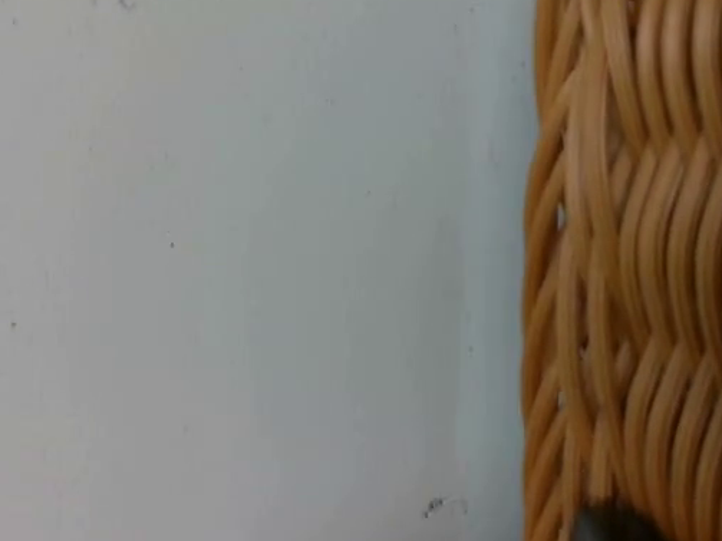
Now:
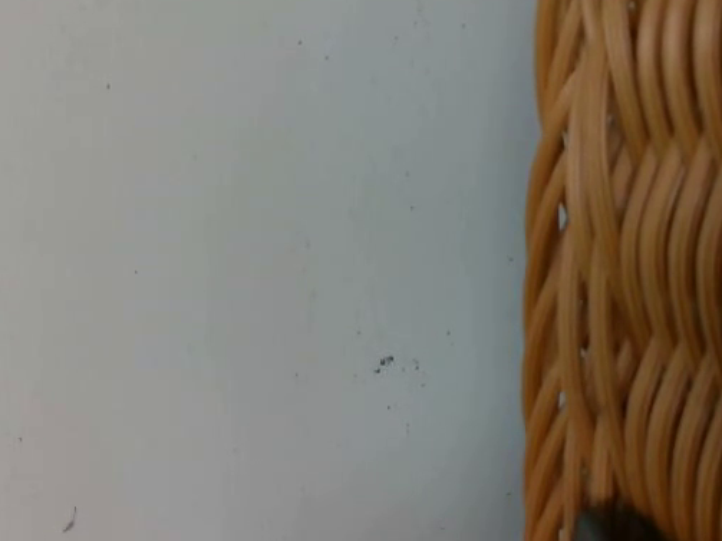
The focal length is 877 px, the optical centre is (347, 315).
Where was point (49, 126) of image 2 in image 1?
[105, 283]
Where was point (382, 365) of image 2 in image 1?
[432, 513]
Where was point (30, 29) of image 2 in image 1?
[93, 182]
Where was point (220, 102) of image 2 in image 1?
[283, 248]
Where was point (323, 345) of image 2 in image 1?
[372, 495]
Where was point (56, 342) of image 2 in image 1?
[96, 510]
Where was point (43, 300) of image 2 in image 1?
[86, 467]
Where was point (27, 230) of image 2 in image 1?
[75, 393]
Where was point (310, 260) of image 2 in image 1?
[364, 407]
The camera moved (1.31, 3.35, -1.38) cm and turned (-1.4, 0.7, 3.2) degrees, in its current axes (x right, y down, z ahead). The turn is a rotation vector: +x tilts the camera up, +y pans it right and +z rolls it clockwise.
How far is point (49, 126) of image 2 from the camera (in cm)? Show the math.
Match in image 1: (105, 283)
Lens distortion: small
Without the rotation = (105, 283) rotated by (1.4, -0.7, -3.2) degrees = (91, 275)
Disparity in y = 275 - 126 = 149 px
Pixels from centre = 275 - 315 = -40 px
Depth = (focal length * move down - pixels from centre * move ahead) / disparity = (877 * 3.35 - (-40) * (-1.38)) / 149 = (2937.95 - 55.2) / 149 = 2882.75 / 149 = 19.3 cm
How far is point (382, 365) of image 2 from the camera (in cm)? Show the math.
Match in image 1: (432, 513)
Lens distortion: small
Without the rotation = (432, 513) rotated by (1.4, -0.7, -3.2) degrees = (431, 486)
Disparity in y = 486 - 365 = 121 px
Pixels from centre = 486 - 315 = 171 px
Depth = (focal length * move down - pixels from centre * move ahead) / disparity = (877 * 3.35 - 171 * (-1.38)) / 121 = (2937.95 - (-235.98)) / 121 = 3173.93 / 121 = 26.2 cm
